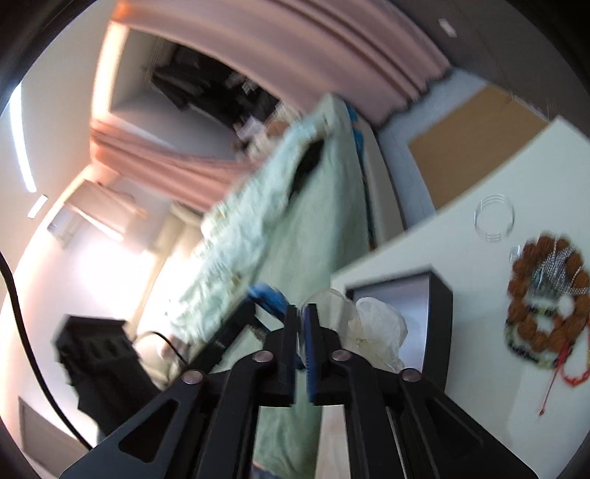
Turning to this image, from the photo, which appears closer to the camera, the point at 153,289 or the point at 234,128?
the point at 153,289

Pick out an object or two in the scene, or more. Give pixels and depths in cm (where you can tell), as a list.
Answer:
- thin silver bangle (494,217)
- black box (435,324): 14.5 cm
- white table (461,251): 19.1 cm
- sheer cream organza pouch (372,328)

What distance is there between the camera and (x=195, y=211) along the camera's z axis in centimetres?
232.3

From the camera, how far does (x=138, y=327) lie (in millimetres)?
1586

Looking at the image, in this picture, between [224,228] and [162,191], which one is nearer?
[224,228]

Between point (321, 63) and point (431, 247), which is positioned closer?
point (431, 247)

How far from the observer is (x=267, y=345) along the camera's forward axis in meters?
0.092

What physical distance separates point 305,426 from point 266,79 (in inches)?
66.59

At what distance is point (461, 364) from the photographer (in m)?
0.140

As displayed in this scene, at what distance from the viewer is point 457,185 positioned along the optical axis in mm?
684

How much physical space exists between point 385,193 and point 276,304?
2.384 feet

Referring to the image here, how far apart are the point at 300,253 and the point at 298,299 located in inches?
4.95

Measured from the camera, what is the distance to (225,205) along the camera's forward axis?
1.432m

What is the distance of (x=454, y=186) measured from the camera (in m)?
0.700

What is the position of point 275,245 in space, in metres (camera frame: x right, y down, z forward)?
(-0.067, -0.025, 0.677)

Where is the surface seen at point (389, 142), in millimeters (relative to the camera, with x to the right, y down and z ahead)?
(575, -699, 1229)

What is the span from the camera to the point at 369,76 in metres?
1.024

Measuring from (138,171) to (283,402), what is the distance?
2603 mm
